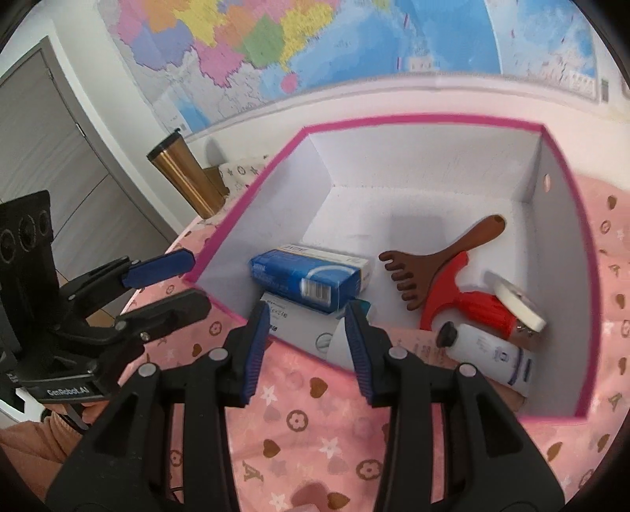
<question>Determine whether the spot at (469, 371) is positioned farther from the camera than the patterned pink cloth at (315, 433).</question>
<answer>Nope</answer>
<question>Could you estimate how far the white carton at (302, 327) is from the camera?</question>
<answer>About 21.1 centimeters</answer>
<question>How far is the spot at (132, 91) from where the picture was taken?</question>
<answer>About 50.3 centimeters</answer>
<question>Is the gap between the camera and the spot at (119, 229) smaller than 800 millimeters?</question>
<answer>Nope</answer>
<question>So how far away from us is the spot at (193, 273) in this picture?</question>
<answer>About 19.8 centimeters</answer>
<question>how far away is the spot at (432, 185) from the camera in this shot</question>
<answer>About 26.2 centimeters</answer>
